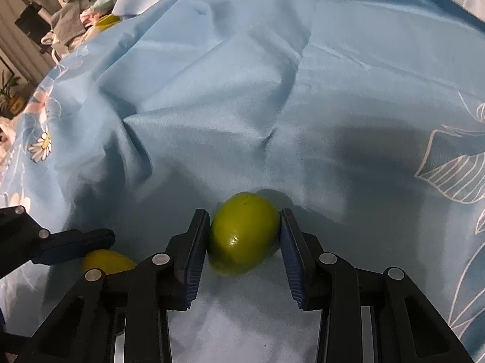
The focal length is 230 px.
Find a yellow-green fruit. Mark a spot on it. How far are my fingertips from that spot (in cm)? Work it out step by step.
Where the fingertips would meet: pixel (245, 219), depth ≈ 12.9 cm
Yellow-green fruit: pixel (245, 224), depth ≈ 10.1 cm
Ahead = object depth - fingertip depth = 10.1 - 12.9 = -2.8 cm
Right of the fingertips ≈ 0.0 cm
Down from the fingertips ≈ -0.6 cm
Straight-line distance = √(ahead² + right² + down²) = √((-2.8)² + 0.0² + (-0.6)²) = 2.9 cm
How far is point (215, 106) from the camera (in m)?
0.136
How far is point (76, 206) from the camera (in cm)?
12.1
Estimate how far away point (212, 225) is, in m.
0.111
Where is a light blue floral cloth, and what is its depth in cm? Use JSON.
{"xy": [293, 70], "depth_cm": 16.4}
